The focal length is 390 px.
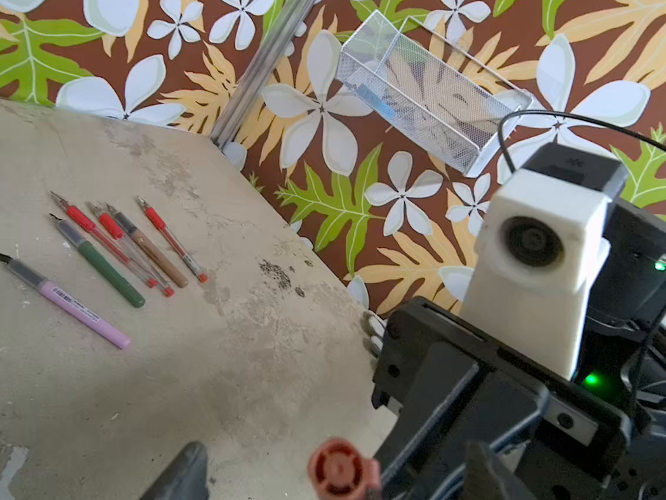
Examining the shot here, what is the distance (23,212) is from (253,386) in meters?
0.268

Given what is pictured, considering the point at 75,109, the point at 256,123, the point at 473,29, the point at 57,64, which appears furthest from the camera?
the point at 256,123

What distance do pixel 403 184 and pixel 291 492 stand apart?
1.697 ft

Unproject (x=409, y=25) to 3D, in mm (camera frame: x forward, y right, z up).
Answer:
(691, 137, 372)

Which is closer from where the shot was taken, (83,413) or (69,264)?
(83,413)

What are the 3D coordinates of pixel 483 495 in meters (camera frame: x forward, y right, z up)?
(0.085, 0.032, -0.049)

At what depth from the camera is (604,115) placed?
58.4 cm

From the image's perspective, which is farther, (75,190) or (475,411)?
(75,190)

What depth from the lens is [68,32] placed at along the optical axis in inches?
20.03

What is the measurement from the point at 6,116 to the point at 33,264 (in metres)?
0.223

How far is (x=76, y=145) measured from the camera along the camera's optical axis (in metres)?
0.499

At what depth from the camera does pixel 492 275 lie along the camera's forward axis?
161 mm

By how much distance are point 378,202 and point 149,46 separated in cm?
45.0

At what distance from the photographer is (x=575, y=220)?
11.9cm

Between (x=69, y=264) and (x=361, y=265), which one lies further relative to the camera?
(x=361, y=265)

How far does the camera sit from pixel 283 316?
0.527 meters

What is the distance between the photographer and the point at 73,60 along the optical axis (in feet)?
1.767

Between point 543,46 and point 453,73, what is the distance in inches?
5.39

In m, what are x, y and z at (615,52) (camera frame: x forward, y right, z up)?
(0.569, 0.415, 0.271)

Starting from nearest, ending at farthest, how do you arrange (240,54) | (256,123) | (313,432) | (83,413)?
(83,413)
(313,432)
(240,54)
(256,123)

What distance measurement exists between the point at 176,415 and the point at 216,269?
20.6cm

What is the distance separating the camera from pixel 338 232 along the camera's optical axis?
0.797 m

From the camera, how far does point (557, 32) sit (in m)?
0.597
